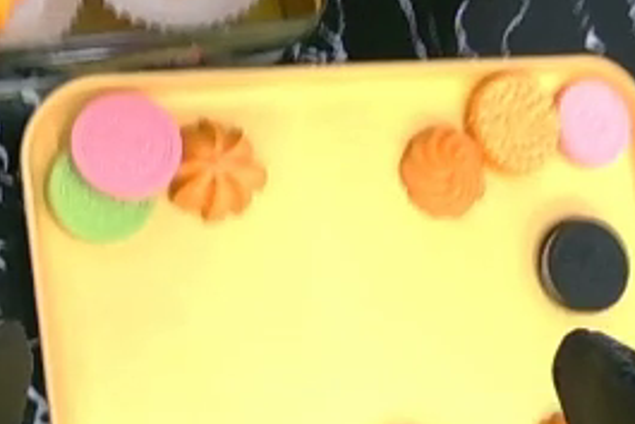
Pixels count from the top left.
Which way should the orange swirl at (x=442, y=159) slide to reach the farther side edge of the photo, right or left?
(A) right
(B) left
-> (B) left
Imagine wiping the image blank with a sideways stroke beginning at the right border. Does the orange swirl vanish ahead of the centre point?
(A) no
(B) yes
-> (B) yes
